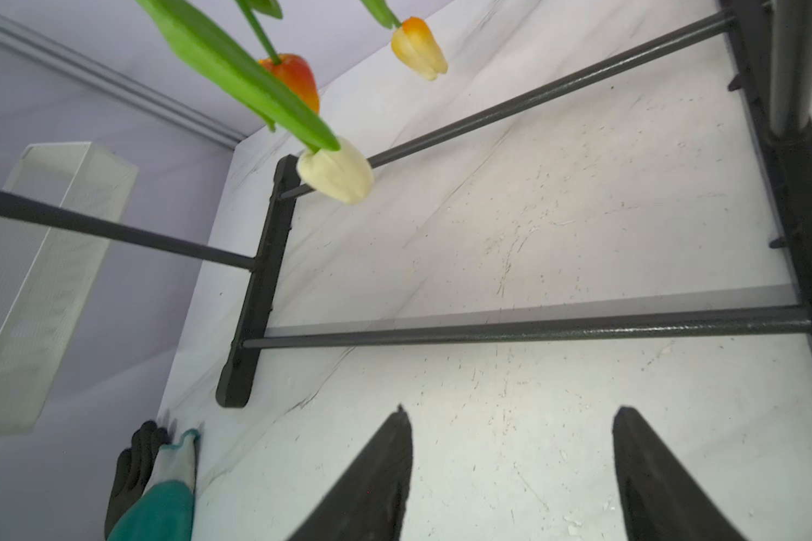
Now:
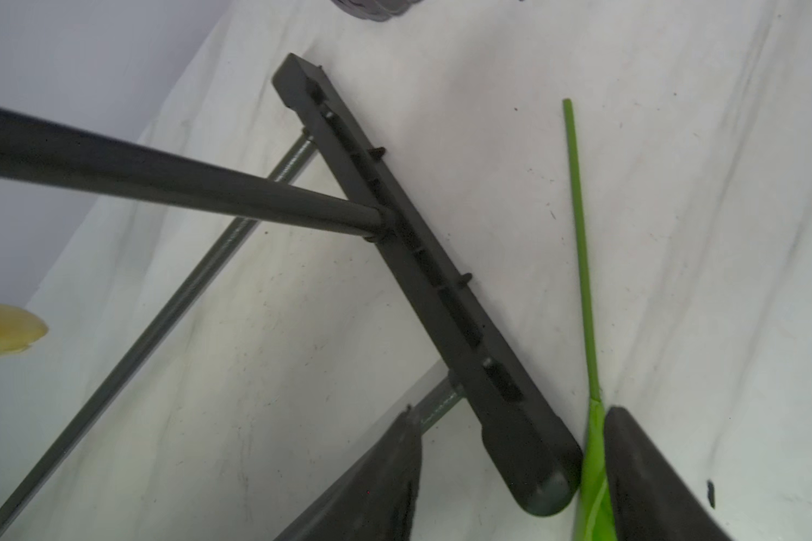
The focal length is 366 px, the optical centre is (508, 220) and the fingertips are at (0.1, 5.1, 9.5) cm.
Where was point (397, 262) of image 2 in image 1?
[797, 177]
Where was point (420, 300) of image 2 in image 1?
[802, 226]
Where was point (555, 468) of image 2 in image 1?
out of view
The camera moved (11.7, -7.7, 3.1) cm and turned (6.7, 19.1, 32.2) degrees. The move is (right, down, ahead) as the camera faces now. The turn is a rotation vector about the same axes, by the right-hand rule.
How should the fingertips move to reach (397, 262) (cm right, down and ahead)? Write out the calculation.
Same point in image 1: (797, 177)
Lens distortion: small
With the camera's turn undone = (797, 177) rotated by (-6.7, -19.1, -32.2) degrees = (594, 130)
Disparity in x = 594 − 397 = 197 px
Pixels from centre = 594 − 508 = 86 px
Depth = (focal length × move right − pixels from centre × move ahead) ÷ disparity = (366 × 11.7 − 86 × 3.1) ÷ 197 = (4282.2 − 266.6) ÷ 197 = 4015.6 ÷ 197 = 20.4 cm
Right of the camera = (x − centre x) × depth ÷ focal length = (397 − 508) × 20.4 ÷ 366 = -6.2 cm
Down from the camera = (y − centre y) × depth ÷ focal length = (262 − 220) × 20.4 ÷ 366 = 2.3 cm
From the fingertips = (right, down, depth) − fingertips = (-6.2, 2.3, 20.4) − (0.1, 5.1, 9.5) = (-6.3, -2.8, 10.9) cm
Would closing now pinch that exact spot? no
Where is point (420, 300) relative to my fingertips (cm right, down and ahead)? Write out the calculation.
Same point in image 1: (802, 226)
Lens distortion: small
With the camera's turn undone = (802, 226) rotated by (-6.7, -19.1, -32.2) degrees = (619, 162)
Disparity in x = 619 − 420 = 199 px
Pixels from centre = 619 − 508 = 111 px
Depth = (focal length × move right − pixels from centre × move ahead) ÷ disparity = (366 × 11.7 − 111 × 3.1) ÷ 199 = (4282.2 − 344.1) ÷ 199 = 3938.1 ÷ 199 = 19.8 cm
Right of the camera ≈ -4.8 cm
Down from the camera ≈ 4.0 cm
From the fingertips = (right, down, depth) − fingertips = (-4.8, 4.0, 19.8) − (0.1, 5.1, 9.5) = (-4.9, -1.1, 10.3) cm
Would closing now pinch that exact spot? no
